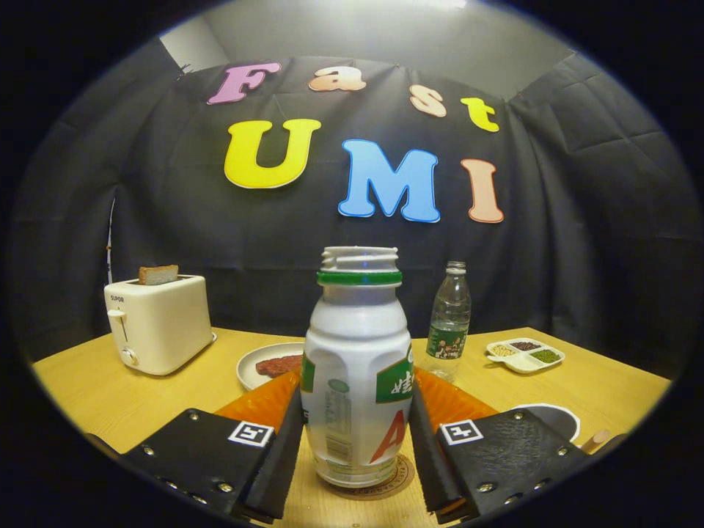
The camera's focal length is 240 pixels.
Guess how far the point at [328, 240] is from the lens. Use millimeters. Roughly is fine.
693 mm
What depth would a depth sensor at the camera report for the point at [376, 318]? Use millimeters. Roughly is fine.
96 mm
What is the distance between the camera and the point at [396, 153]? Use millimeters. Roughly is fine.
730 mm
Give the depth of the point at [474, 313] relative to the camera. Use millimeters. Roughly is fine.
743 mm
